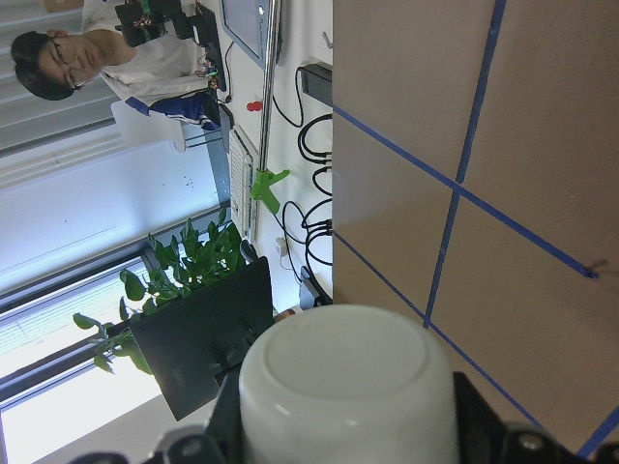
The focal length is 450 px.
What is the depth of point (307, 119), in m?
0.87
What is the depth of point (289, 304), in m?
1.44
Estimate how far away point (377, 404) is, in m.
0.10
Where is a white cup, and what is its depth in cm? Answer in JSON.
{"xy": [344, 384], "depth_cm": 10.9}
